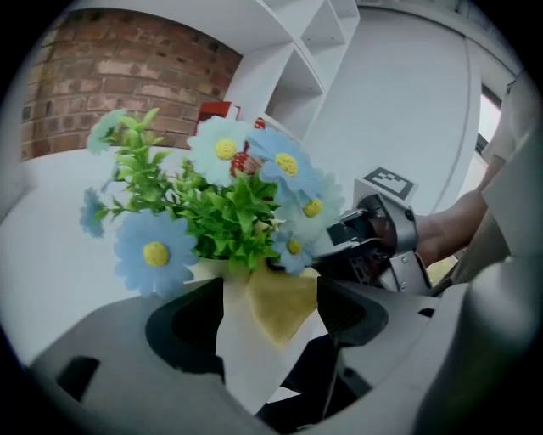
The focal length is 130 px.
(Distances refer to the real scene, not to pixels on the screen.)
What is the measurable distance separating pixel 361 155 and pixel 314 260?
1.685 ft

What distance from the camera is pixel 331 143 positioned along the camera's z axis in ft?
1.52

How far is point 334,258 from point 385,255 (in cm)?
5.4

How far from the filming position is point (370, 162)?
0.40 meters

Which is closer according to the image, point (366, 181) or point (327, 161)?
point (366, 181)

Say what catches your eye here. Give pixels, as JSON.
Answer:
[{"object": "flower pot", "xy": [247, 340]}]

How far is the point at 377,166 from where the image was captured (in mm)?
135

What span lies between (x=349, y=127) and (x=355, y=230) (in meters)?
0.54

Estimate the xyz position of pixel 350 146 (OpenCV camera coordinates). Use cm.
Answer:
(31.0, -27.7, 42.5)

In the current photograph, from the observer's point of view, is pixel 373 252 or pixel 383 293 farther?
pixel 373 252

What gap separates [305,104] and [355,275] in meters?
0.66

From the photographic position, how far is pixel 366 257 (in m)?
0.13

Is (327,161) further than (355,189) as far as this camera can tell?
Yes

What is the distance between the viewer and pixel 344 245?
0.312ft

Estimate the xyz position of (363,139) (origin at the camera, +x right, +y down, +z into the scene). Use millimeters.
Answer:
(353, -298, 392)

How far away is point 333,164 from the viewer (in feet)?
1.57

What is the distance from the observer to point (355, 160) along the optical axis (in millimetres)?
427

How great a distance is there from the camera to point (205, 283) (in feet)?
0.23
